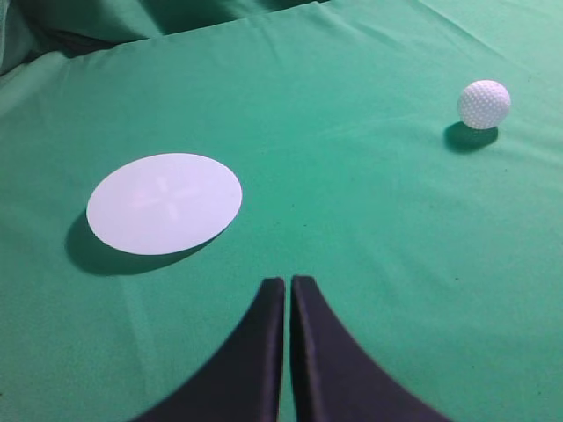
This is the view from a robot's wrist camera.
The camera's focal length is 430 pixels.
- Tell me how far into the scene the flat white round plate located at (x=164, y=202) sits, measured from the camera. Reply in plain English.
- Its depth is about 0.342 metres.
- What distance is the point at (x=55, y=231) from the camera at? Reply in plain English.
- About 0.345 metres from the camera.
- Which of the point at (x=82, y=283) or the point at (x=306, y=25) is the shorter distance from the camera? Reply in plain English.
- Pretty sure it's the point at (x=82, y=283).
